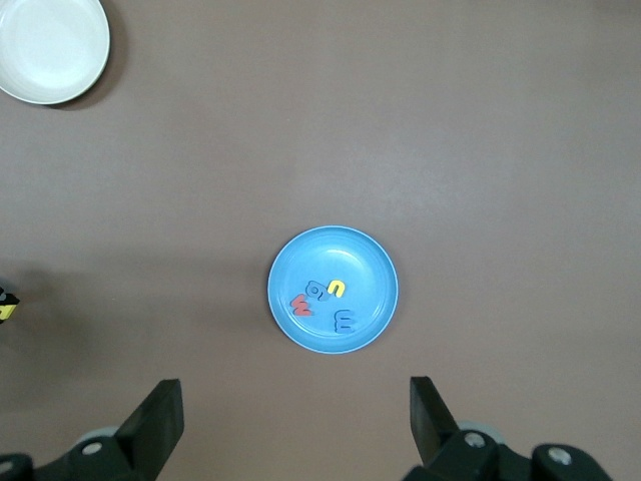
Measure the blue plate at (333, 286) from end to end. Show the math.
Physical size ≈ 19.7 cm
Edge pixels: (287, 334), (378, 244)
Size in pixels = √((378 - 287)² + (334 - 244)²) = 128 px
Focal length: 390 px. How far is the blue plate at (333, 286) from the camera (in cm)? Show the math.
Depth = focal length · physical size / size in pixels = 390 · 19.7 / 128 = 60.0 cm
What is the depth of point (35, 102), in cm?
57.3
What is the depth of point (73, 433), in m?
0.631
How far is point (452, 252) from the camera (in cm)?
60.8
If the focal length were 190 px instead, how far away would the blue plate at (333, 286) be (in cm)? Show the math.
Depth = focal length · physical size / size in pixels = 190 · 19.7 / 128 = 29.2 cm
